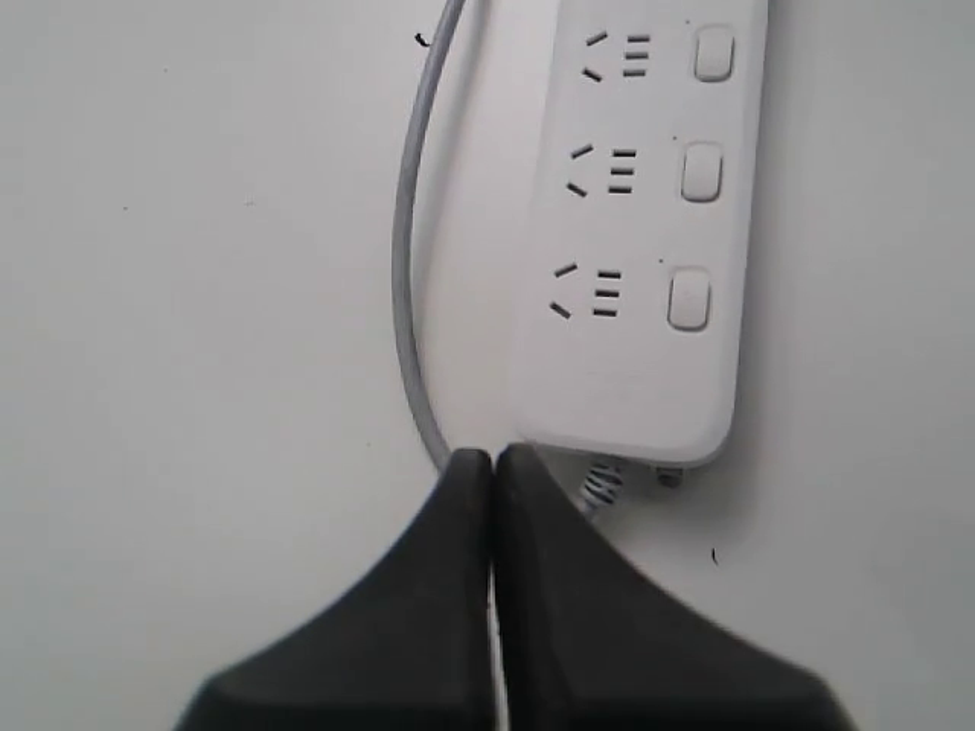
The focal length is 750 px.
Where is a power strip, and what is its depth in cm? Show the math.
Pixel: (625, 369)
Edge pixels: (530, 217), (748, 236)
Span in the image = sqrt((748 - 530)^2 + (236 - 217)^2) = 219 px
Physical span ≈ 6.9 cm
Distance from the camera = focal length * physical span / span in the image = 750 * 6.9 / 219 = 23.6 cm
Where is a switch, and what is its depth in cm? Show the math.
Pixel: (689, 312)
Edge pixels: (687, 331), (692, 270)
Span in the image = sqrt((692 - 687)^2 + (331 - 270)^2) = 61 px
Physical span ≈ 1.9 cm
Distance from the camera = focal length * physical span / span in the image = 750 * 1.9 / 61 = 23.4 cm
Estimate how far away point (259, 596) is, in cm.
27.5
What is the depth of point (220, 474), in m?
0.29
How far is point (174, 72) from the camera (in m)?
0.35
